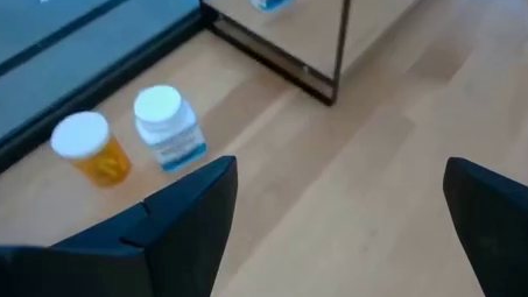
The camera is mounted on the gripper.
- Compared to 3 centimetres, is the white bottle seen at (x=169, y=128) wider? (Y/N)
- Y.
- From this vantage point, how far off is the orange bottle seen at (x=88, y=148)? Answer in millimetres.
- The camera is 308 millimetres from the orange bottle seen at (x=88, y=148).
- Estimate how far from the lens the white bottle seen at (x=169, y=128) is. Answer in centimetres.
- It's roughly 31.9 centimetres from the lens.
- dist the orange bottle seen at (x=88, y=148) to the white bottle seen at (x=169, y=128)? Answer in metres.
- Straight line: 0.067 metres.
